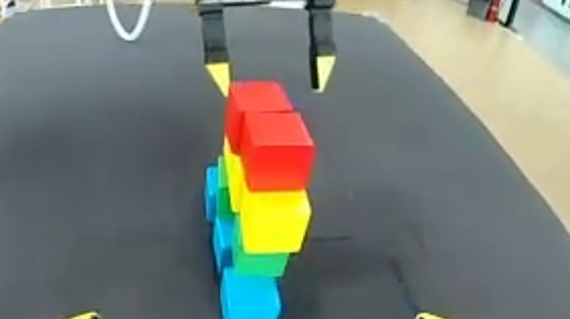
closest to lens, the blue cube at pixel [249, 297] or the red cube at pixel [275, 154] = red cube
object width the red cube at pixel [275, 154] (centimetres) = 3.5
